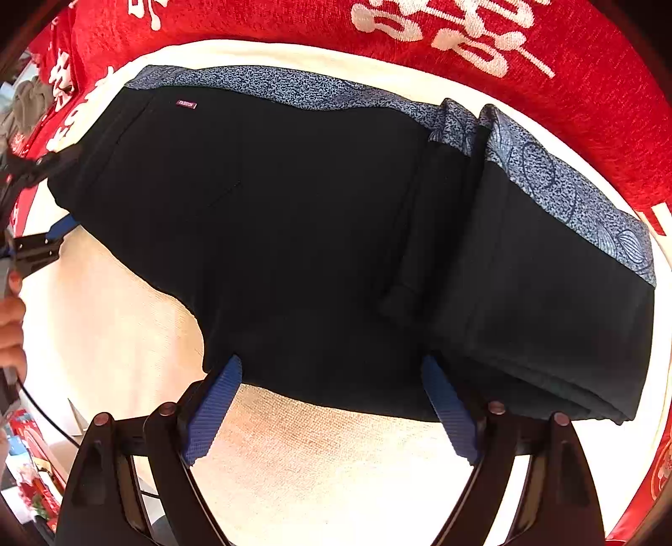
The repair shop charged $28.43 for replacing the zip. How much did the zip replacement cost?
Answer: The zip replacement cost $28.43.
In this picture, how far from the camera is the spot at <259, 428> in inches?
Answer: 5.9
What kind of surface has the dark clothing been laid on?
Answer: A round, cream-coloured surface
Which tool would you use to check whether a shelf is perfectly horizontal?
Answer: A spirit level
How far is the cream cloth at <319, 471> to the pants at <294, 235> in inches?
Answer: 6.3
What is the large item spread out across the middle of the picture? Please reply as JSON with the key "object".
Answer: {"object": "black garment with a patterned band"}
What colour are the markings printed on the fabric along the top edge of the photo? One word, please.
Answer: White
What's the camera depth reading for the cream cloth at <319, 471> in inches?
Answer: 5.5
